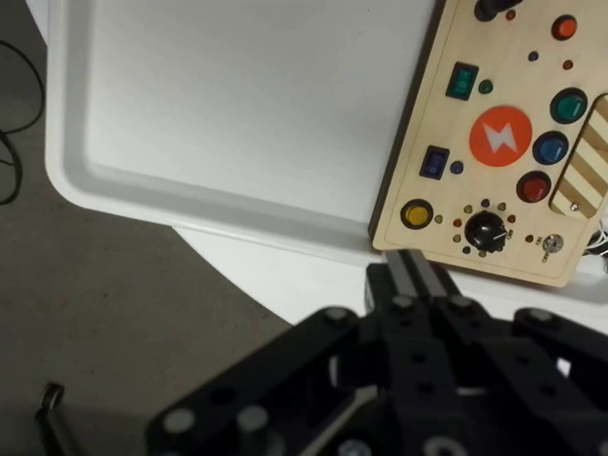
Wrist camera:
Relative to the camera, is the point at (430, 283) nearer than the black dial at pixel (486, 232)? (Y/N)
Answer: Y
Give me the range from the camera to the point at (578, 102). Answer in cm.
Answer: It's 28.6 cm away.
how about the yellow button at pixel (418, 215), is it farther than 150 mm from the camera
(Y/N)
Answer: Y
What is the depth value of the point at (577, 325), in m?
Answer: Maybe 0.118 m.
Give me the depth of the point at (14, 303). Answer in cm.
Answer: Looks like 121.2 cm.
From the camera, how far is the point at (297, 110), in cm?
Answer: It's roughly 32.8 cm from the lens.
